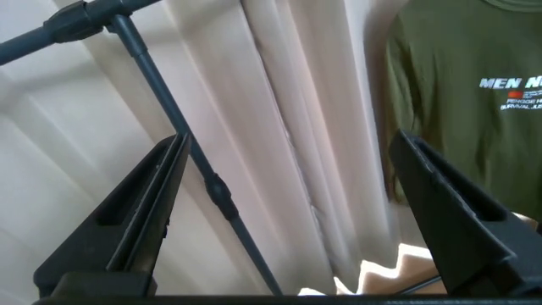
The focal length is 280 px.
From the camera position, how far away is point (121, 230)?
0.10m

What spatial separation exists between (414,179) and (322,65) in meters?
0.51

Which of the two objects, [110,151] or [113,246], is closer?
[113,246]

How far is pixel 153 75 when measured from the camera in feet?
1.13

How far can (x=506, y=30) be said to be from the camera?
43.0 centimetres

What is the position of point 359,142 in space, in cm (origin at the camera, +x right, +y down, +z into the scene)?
(23.4, -2.6, 71.0)

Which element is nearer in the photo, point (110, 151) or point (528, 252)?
point (528, 252)

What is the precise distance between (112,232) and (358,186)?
79.9 centimetres

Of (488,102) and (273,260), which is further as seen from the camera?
(273,260)

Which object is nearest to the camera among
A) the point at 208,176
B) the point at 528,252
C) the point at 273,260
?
the point at 528,252

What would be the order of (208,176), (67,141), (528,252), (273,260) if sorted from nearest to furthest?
(528,252)
(208,176)
(67,141)
(273,260)

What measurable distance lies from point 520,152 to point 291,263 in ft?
2.47

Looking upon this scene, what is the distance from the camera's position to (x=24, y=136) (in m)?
0.56

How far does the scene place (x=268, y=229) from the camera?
2.870 ft

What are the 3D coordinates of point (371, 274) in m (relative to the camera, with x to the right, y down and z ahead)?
(0.417, 0.491, 1.114)

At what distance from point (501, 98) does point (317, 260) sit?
2.351 feet

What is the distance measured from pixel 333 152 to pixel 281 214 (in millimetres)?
247

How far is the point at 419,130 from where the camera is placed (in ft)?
2.10

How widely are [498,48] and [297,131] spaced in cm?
37.6

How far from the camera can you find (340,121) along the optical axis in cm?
68.5

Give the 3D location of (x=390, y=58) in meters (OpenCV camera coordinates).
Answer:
(0.251, -0.192, 0.566)

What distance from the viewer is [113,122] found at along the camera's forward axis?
0.57 metres

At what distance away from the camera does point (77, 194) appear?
66.1 cm
